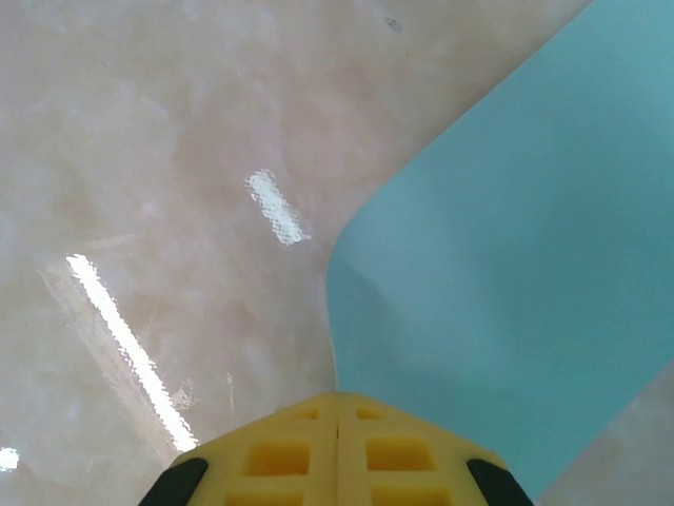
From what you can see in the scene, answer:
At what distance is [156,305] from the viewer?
0.388ft

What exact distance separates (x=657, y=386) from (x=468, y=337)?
0.065 m

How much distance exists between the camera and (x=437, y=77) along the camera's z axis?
12.8cm

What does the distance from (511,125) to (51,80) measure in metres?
0.137

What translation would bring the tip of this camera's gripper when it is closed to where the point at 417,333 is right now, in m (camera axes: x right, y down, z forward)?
(0.023, -0.013, 0.029)

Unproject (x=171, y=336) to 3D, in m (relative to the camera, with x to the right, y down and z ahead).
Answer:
(-0.048, 0.023, 0.118)

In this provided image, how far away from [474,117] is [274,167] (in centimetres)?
6.3

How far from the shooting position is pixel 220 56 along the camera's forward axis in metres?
0.122

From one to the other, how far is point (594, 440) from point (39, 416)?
0.539 feet

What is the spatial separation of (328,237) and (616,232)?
0.294 feet

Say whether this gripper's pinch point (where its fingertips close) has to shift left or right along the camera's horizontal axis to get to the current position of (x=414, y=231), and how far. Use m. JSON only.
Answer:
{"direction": "right", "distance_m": 0.022}

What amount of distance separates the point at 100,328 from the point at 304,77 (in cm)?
9.4

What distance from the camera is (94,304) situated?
0.117 meters

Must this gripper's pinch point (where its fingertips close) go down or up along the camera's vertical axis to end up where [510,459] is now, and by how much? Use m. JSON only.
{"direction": "down", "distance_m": 0.025}

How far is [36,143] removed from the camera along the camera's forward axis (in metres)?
0.117

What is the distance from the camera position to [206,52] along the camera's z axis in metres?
0.122

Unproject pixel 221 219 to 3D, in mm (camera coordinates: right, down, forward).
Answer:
(-34, -11, 121)

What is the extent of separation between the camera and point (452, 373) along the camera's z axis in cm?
12.3

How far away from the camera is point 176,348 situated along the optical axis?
4.66 inches

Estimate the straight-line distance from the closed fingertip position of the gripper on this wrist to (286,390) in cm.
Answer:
3.1

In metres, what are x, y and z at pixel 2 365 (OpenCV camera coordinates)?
(-0.093, 0.030, 0.114)

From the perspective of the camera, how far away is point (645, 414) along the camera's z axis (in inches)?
5.10
